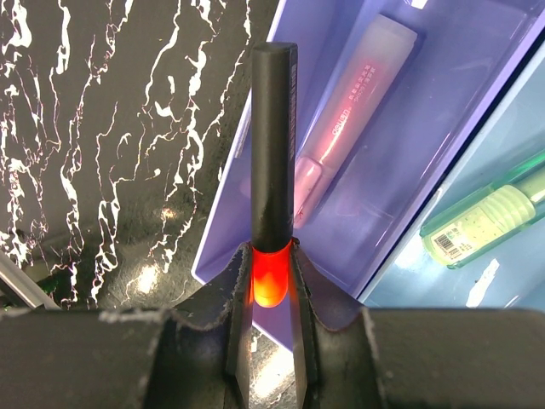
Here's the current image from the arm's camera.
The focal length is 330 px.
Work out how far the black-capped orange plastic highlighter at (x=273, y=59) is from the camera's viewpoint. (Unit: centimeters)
10.0

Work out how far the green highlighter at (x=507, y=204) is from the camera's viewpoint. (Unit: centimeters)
14.7

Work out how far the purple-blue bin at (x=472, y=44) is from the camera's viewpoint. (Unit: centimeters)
14.4

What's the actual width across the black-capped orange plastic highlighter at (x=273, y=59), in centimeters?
1.5

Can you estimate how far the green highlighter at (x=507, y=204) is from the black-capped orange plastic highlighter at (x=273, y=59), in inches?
4.8

